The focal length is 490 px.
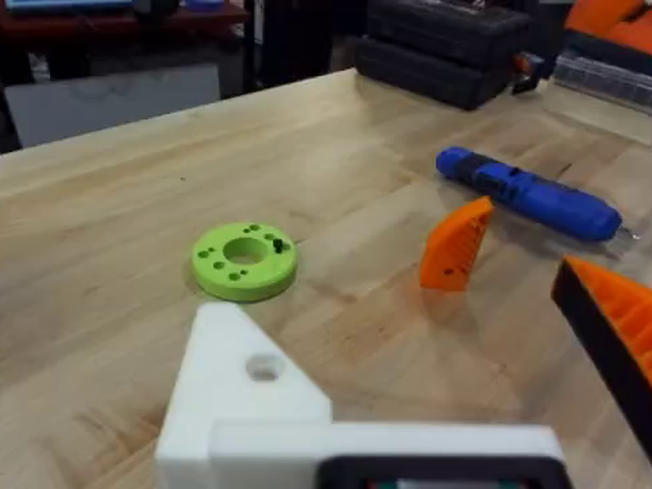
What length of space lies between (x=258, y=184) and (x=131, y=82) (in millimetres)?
1166

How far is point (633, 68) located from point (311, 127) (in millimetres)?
500

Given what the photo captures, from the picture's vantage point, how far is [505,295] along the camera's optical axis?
43.9 cm

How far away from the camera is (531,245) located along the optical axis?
0.506m

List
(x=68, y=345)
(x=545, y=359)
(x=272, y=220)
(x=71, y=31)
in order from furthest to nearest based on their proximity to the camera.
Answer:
(x=71, y=31)
(x=272, y=220)
(x=545, y=359)
(x=68, y=345)

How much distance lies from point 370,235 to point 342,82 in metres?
0.434

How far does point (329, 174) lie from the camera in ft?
1.905

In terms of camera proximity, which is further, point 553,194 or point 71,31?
point 71,31

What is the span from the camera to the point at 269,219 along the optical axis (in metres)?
0.498

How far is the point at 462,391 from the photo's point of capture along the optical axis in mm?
351

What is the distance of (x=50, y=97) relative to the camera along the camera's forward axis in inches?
55.59

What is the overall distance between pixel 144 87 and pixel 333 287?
4.417ft

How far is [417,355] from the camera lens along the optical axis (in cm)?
37.3

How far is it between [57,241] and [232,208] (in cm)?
16.1

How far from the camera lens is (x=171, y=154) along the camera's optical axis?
0.582 m

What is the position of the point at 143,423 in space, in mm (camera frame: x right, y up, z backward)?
(-114, -111, -308)

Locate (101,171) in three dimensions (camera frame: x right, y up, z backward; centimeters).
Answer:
(-24.3, 7.9, -53.7)

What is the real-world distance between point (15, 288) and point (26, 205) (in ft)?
0.397

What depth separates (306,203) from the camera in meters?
0.527

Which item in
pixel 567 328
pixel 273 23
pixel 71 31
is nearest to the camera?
pixel 567 328

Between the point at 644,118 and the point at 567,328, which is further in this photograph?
the point at 644,118

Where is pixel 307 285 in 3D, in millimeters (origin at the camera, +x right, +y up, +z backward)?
(-16, -36, -423)

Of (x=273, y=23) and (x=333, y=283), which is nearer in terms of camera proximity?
(x=333, y=283)
